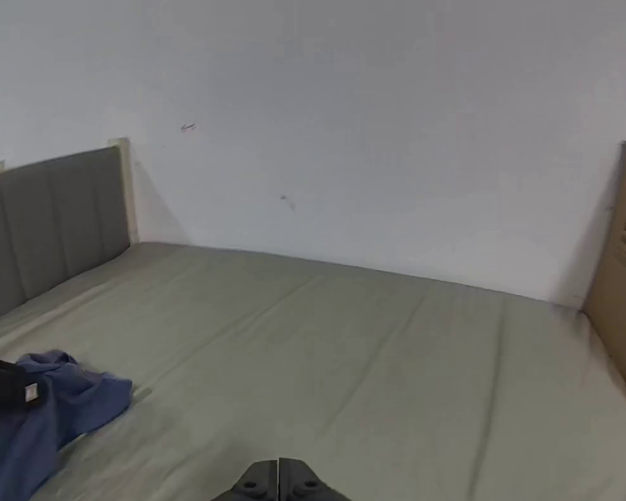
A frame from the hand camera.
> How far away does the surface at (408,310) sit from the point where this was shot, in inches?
Looks like 31.4 in.
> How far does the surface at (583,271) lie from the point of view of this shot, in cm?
It's 85.4 cm away.
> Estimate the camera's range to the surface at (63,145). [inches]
About 47.9 in from the camera.
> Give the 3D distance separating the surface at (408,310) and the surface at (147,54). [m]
That's roughly 1.105 m.
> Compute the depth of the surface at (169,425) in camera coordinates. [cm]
Depth: 42.7 cm.
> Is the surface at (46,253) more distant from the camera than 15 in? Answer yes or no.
Yes.
